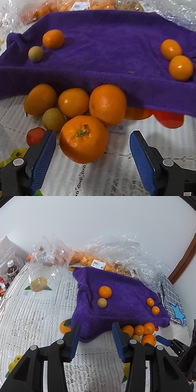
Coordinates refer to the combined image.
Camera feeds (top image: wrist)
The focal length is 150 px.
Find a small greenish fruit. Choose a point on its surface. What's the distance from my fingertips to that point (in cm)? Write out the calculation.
Where the fingertips would meet: pixel (93, 136), depth ≈ 12.9 cm
Small greenish fruit: pixel (53, 119), depth ≈ 14.7 cm
Forward = object depth − fingertip depth = 14.7 − 12.9 = 1.8 cm
Right of the fingertips ≈ -4.1 cm
Down from the fingertips ≈ -1.2 cm
Total distance = √(forward² + right² + down²) = √(1.8² + (-4.1)² + (-1.2)²) = 4.6 cm
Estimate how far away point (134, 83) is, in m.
0.145
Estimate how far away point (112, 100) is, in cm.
13.3
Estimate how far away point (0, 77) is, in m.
0.187
